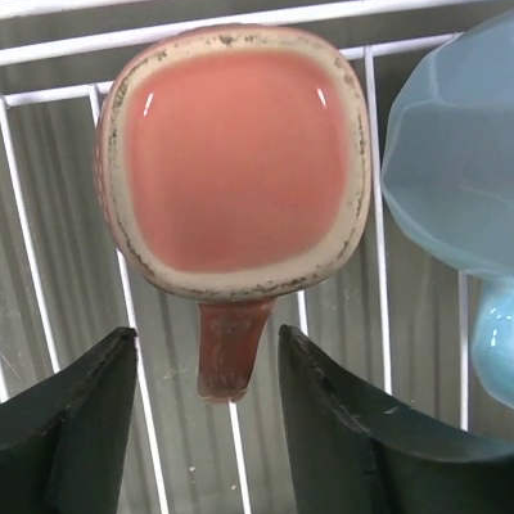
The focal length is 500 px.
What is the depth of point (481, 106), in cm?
11.6
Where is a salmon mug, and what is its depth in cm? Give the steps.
Location: (234, 148)
Opposite edges: (169, 39), (306, 286)
Apparent span = √((306 - 169)² + (286 - 39)²) = 282 px
Physical span ≈ 4.5 cm
Distance from the camera = focal length × physical span / apparent span = 500 × 4.5 / 282 = 8.0 cm
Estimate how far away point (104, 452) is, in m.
0.107
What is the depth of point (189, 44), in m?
0.076
